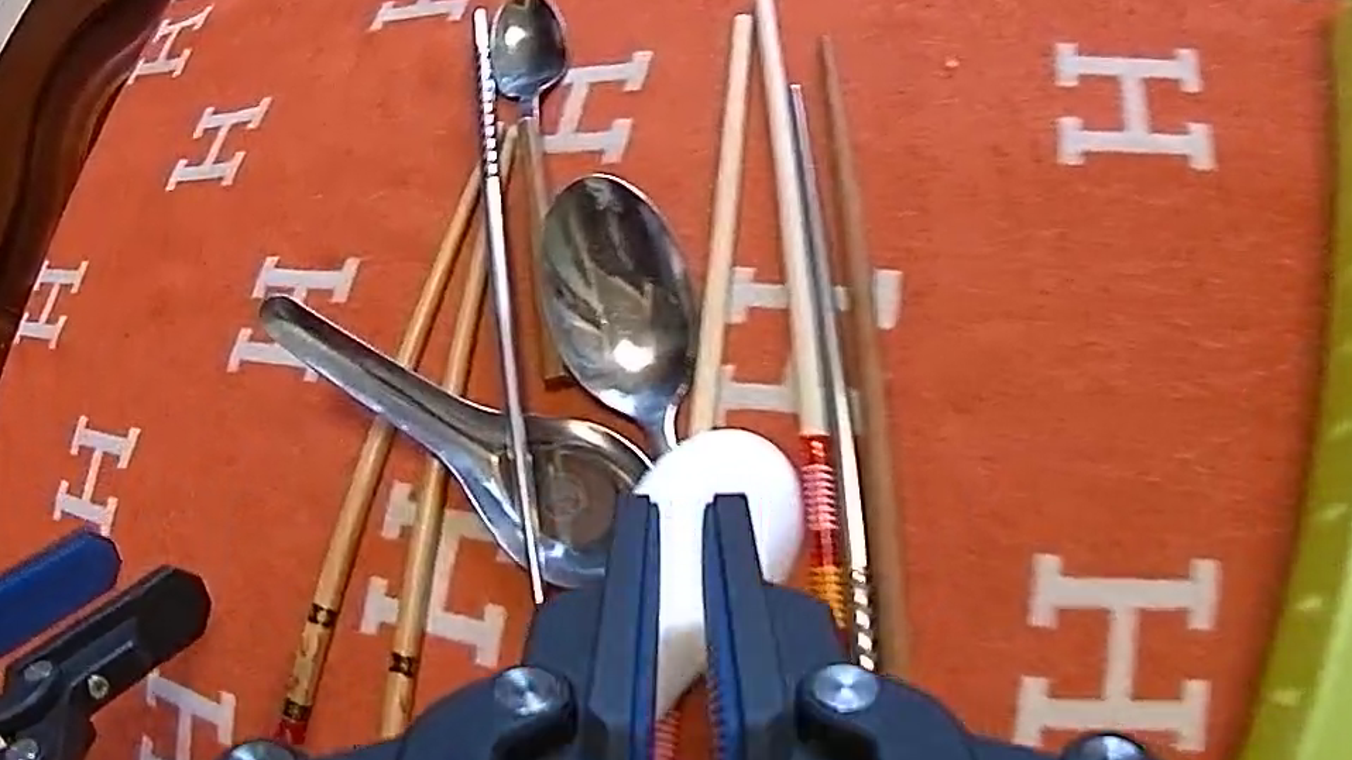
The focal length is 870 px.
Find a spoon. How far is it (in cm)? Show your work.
Location: (613, 274)
Endpoints: (554, 343), (692, 290)
Size in the image = √((692 - 554)² + (343 - 290)²) = 148 px
Physical size ≈ 3.8 cm
Depth = focal length · physical size / size in the image = 870 · 3.8 / 148 = 22.3 cm
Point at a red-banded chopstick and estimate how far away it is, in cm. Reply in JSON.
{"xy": [370, 466], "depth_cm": 23.6}
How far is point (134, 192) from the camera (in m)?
0.338
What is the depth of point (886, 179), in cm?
23.1
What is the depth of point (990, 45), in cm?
24.0
